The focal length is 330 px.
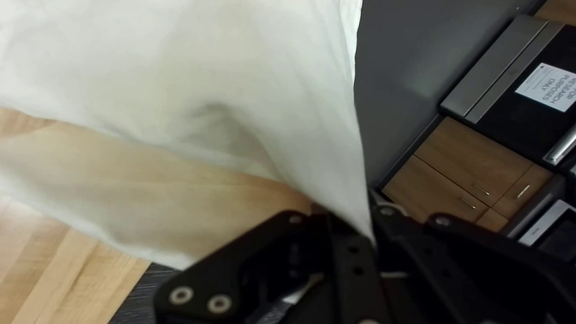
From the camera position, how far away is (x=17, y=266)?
0.291 meters

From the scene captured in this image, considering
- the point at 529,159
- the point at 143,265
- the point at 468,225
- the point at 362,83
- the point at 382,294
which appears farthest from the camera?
the point at 529,159

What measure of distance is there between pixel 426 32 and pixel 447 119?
67.0 centimetres

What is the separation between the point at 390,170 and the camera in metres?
2.263

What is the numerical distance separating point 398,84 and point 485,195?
2.633 feet

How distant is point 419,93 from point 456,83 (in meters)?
0.341

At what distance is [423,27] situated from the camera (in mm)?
1681

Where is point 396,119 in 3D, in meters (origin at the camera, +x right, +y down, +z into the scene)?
(0.655, -0.260, 1.993)

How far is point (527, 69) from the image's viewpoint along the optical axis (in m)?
1.904

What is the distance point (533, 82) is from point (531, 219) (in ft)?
2.517

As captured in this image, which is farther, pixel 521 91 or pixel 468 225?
pixel 521 91

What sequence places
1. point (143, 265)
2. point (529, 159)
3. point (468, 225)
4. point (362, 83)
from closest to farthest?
point (468, 225), point (143, 265), point (362, 83), point (529, 159)

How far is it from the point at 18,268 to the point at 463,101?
7.432 feet

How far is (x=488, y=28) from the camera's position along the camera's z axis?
1984mm

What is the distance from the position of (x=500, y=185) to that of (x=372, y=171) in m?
0.711

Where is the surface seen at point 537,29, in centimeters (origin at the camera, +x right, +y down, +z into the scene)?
(146.8, -77.9, 194.4)

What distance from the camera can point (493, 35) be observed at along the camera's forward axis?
2059 mm

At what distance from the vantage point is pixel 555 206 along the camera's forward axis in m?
1.785

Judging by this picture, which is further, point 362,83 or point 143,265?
point 362,83

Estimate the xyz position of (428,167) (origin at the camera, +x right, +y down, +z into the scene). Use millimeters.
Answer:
(899, 36, 2113)

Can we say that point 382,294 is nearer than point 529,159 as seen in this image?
Yes

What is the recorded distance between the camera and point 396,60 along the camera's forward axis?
171.2 cm

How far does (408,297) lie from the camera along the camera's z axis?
8.6 centimetres
